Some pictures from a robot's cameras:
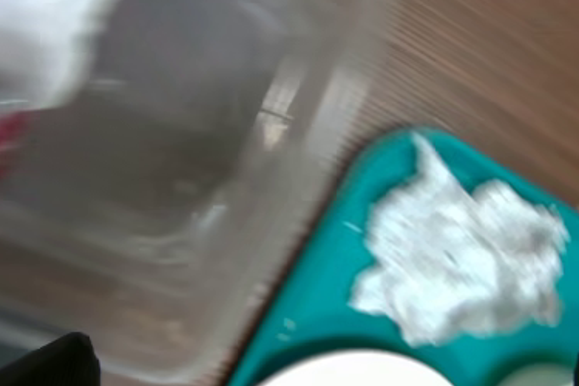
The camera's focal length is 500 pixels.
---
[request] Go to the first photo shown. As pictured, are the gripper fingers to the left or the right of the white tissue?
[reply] left
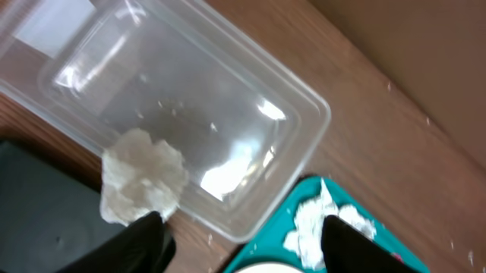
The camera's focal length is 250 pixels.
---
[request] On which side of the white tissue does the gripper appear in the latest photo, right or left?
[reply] right
